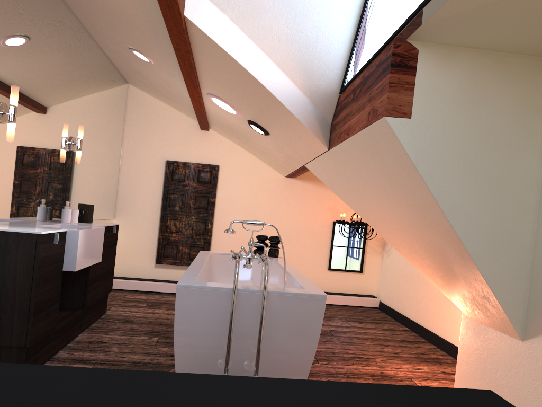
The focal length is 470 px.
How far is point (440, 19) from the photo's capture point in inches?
76.7

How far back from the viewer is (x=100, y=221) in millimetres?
5172

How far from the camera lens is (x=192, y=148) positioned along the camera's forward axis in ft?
19.2

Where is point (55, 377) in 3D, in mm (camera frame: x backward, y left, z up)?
(-740, 340, -244)

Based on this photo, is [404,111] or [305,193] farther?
[305,193]

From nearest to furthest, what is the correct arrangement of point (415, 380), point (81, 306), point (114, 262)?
1. point (415, 380)
2. point (81, 306)
3. point (114, 262)

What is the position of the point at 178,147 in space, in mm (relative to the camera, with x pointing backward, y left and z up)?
(-5827, 1154, 927)

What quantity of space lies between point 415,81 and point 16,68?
2.36 meters

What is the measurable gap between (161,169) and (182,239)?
899 millimetres

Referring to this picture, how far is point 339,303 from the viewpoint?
5814 millimetres

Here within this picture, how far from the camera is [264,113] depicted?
356 centimetres

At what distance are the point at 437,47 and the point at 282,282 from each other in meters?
2.02

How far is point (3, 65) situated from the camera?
8.97 ft

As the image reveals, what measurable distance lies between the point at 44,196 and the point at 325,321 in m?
2.93

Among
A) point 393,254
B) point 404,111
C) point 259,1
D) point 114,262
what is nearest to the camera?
point 404,111

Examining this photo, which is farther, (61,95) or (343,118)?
(61,95)

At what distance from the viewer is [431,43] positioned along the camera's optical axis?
2.19 metres

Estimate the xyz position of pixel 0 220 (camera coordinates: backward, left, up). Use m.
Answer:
(-2.87, 1.65, 0.01)

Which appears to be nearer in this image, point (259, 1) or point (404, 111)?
point (404, 111)

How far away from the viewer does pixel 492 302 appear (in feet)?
7.57

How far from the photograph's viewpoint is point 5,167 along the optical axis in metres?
2.85

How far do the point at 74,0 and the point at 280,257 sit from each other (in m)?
2.71

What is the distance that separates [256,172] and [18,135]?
3251 mm
